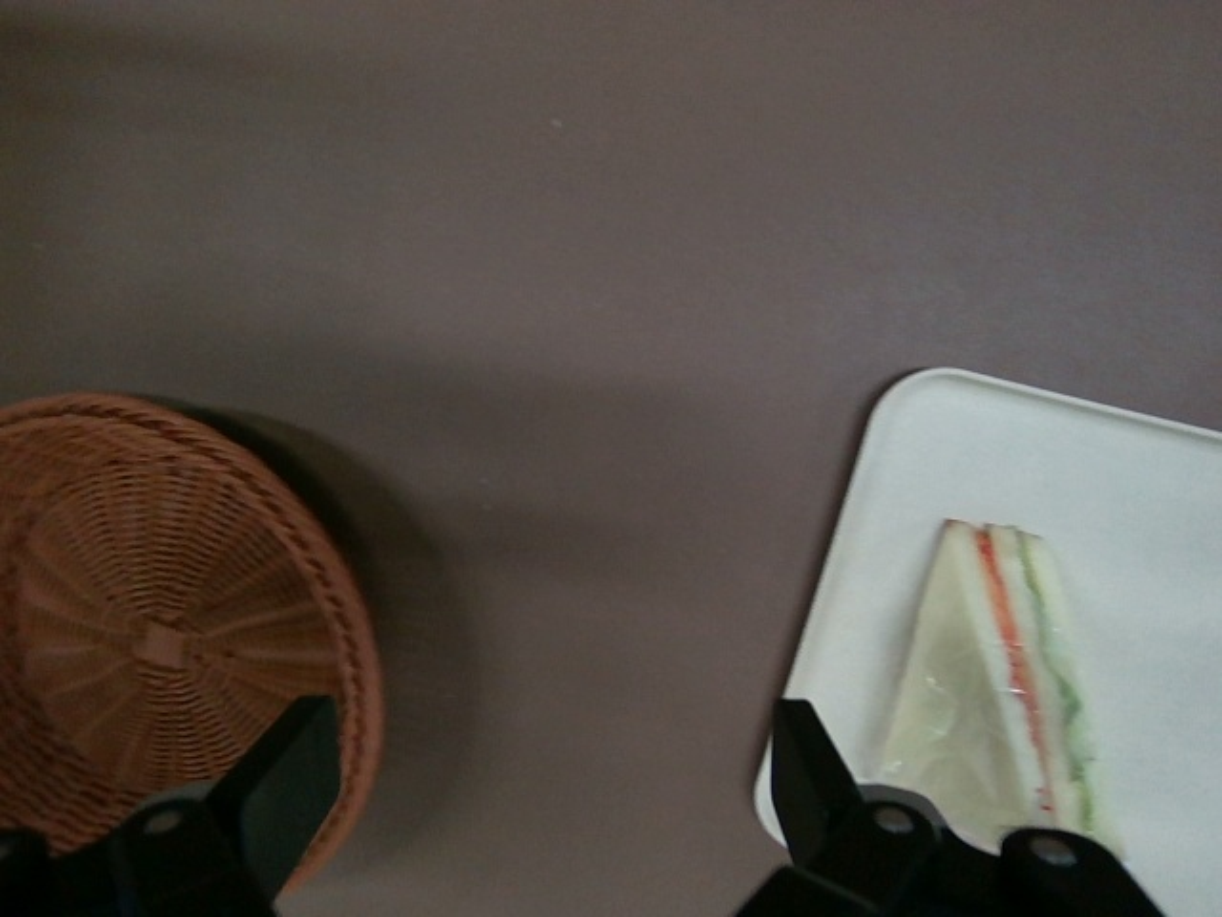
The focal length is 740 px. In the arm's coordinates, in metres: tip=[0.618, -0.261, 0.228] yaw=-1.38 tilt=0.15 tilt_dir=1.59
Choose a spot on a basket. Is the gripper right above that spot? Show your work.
Basket: at (180, 600)
Going straight down, the gripper lands at: (653, 507)
Gap right in the picture ≈ -0.265 m
Gap up in the picture ≈ -0.054 m
Picture right, in the arm's axes = (cos(yaw), sin(yaw)) = (cos(-1.38), sin(-1.38)) = (0.190, -0.982)
Picture up, in the arm's axes = (-sin(yaw), cos(yaw)) = (0.982, 0.190)
Move = gap right × picture right + gap up × picture up = -0.265 × (0.190, -0.982) + (-0.054) × (0.982, 0.190) = (-0.103, 0.250) m
Target = tip + move = (0.618, -0.261) + (-0.103, 0.250) = (0.515, -0.011) m
Distance to move = √((-0.103)² + 0.250²) = 0.270 m
Lined up (within 0.02 m)? 0.270 ≥ 0.02, so no
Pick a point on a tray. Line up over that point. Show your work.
Tray: at (1117, 486)
Going straight down, the gripper lands at: (653, 507)
Gap right in the picture ≈ 0.223 m
Gap up in the picture ≈ 0.014 m
Picture right, in the arm's axes = (cos(yaw), sin(yaw)) = (cos(-1.38), sin(-1.38)) = (0.190, -0.982)
Picture up, in the arm's axes = (-sin(yaw), cos(yaw)) = (0.982, 0.190)
Move = gap right × picture right + gap up × picture up = 0.223 × (0.190, -0.982) + 0.014 × (0.982, 0.190) = (0.056, -0.216) m
Target = tip + move = (0.618, -0.261) + (0.056, -0.216) = (0.674, -0.477) m
Distance to move = √(0.056² + (-0.216)²) = 0.223 m
Lined up before moving (within 0.02 m)? 0.223 ≥ 0.02, so no
